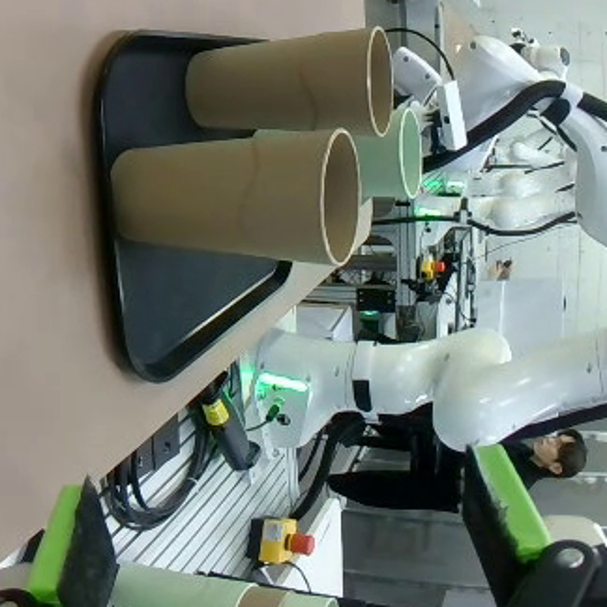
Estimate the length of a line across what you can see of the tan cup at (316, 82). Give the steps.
Actual size ≈ 16.3 cm
Edges: (186, 82), (390, 82)
Size in the image = 390 - 186 = 204 px
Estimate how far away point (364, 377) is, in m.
0.94
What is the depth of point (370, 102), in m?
0.48
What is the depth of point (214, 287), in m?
0.61
